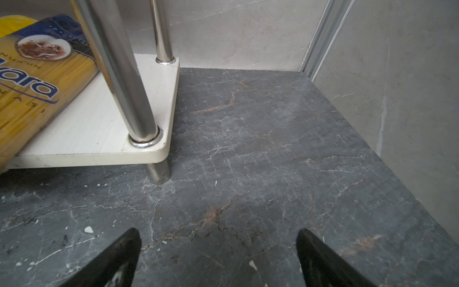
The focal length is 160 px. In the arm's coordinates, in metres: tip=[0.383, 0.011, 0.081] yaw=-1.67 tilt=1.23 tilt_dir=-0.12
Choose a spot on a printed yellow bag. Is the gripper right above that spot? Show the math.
Printed yellow bag: pixel (48, 67)
Spot straight below the gripper: (211, 262)
Error right in the picture ≈ -0.178 m
Error up in the picture ≈ 0.141 m
Picture right, in the arm's axes = (cos(yaw), sin(yaw)) = (cos(-1.67), sin(-1.67)) = (-0.099, -0.995)
Picture up, in the arm's axes = (-sin(yaw), cos(yaw)) = (0.995, -0.099)
Move = error right × picture right + error up × picture up = -0.178 × (-0.099, -0.995) + 0.141 × (0.995, -0.099) = (0.158, 0.163) m
Target = tip + move = (0.383, 0.011) + (0.158, 0.163) = (0.541, 0.174) m
Distance to move = √(0.158² + 0.163²) = 0.227 m
Lined up (within 0.02 m)? 0.227 ≥ 0.02, so no
